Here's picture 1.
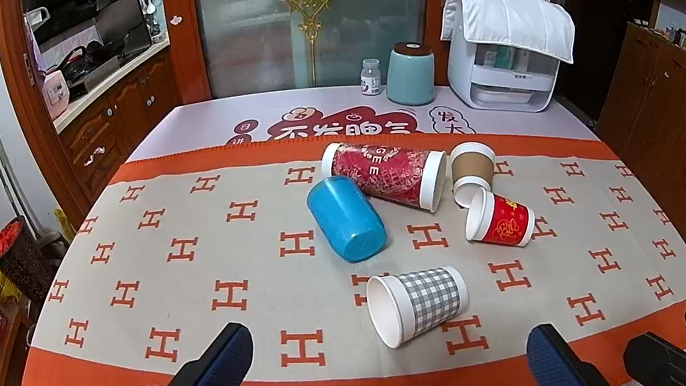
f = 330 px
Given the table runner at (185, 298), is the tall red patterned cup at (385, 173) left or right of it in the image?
right
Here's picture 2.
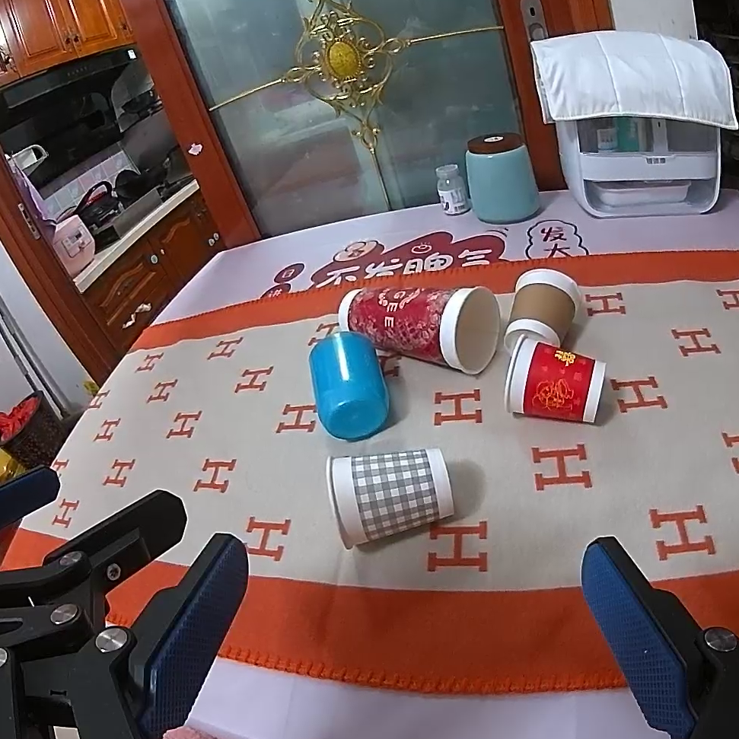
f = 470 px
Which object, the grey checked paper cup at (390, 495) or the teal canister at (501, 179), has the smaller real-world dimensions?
the grey checked paper cup
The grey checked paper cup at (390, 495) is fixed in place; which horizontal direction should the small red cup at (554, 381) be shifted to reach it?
left
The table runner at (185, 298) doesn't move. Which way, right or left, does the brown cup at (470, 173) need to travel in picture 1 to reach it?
left
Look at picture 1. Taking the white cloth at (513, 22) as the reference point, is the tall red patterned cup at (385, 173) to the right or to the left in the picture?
left
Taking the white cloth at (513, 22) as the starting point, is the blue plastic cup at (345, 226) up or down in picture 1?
down
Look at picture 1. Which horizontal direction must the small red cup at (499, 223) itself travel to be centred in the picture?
left
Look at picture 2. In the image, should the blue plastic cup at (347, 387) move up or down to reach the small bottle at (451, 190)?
up
